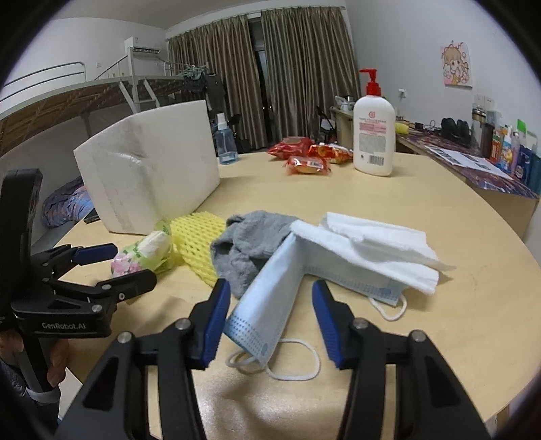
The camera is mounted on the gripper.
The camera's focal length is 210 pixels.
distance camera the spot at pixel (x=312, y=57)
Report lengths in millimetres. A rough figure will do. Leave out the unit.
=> 2436
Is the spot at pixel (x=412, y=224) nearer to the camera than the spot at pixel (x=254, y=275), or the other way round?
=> spot at pixel (x=254, y=275)
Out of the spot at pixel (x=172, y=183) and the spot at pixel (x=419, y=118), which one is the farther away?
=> spot at pixel (x=419, y=118)
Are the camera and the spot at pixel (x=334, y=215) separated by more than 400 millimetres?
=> No.
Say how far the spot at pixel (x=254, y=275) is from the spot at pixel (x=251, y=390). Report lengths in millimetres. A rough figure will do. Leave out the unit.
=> 86
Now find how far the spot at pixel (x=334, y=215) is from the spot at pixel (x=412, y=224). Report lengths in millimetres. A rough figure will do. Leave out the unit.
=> 123
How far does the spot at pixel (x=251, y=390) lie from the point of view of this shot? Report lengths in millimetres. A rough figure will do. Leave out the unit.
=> 98
